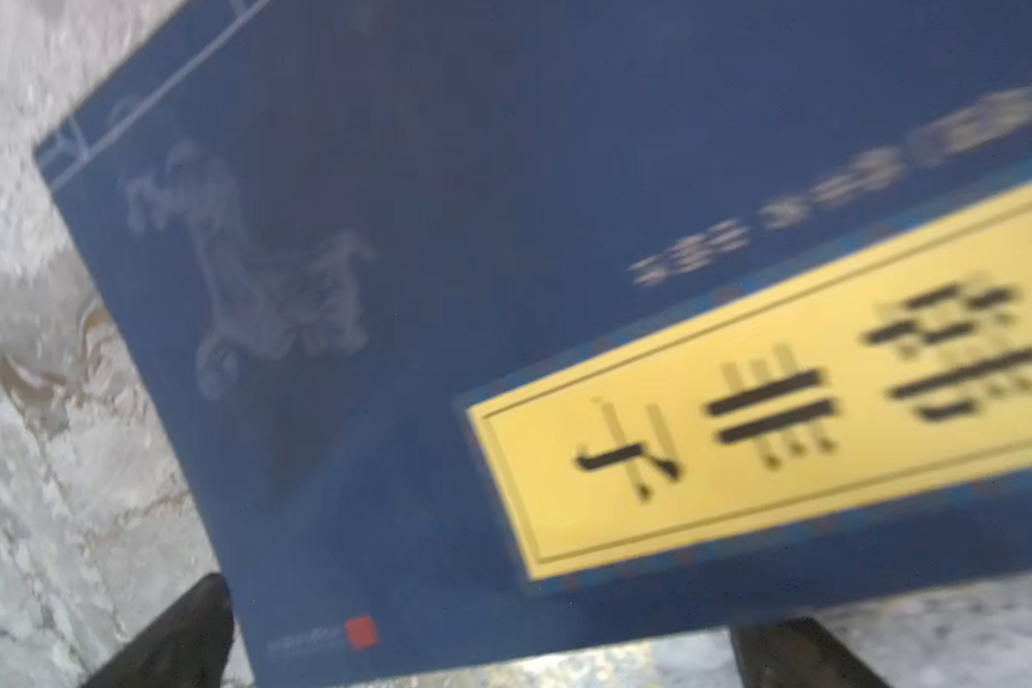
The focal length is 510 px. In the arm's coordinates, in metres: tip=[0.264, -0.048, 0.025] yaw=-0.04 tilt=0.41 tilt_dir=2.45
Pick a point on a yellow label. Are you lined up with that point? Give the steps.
Yellow label: at (860, 363)
Where the gripper would land: (485, 581)
Offset right in the image ≈ 0.055 m
Offset up in the image ≈ 0.047 m
Image right, in the arm's axes = (cos(yaw), sin(yaw)) = (cos(-0.04), sin(-0.04)) = (0.999, -0.040)
Image up, in the arm's axes = (-sin(yaw), cos(yaw)) = (0.040, 0.999)
Move = offset right × image right + offset up × image up = 0.055 × (0.999, -0.040) + 0.047 × (0.040, 0.999) = (0.057, 0.045) m
Goal = tip + move = (0.264, -0.048) + (0.057, 0.045) = (0.321, -0.003) m
Length of the move = √(0.057² + 0.045²) = 0.073 m
Lined up (within 0.02 m)? 0.073 ≥ 0.02, so no
